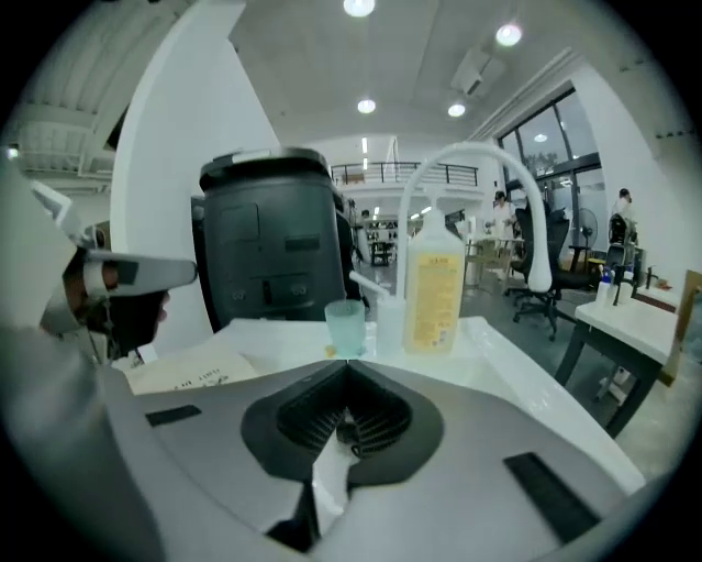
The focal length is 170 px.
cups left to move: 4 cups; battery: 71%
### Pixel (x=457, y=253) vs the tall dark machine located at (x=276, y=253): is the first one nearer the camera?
Yes.

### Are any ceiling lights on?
Yes, several are lit.

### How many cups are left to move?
There are 4 cups left to move.

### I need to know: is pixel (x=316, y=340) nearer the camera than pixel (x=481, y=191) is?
Yes.

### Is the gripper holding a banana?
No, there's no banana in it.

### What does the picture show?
A fisheye view over a grey gripper shows a white surface with a cup and a bottle with a yellow label, a big dark machine behind them, and a bright workspace with people in the background.

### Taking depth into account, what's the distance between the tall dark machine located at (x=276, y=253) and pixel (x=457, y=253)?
528 mm.

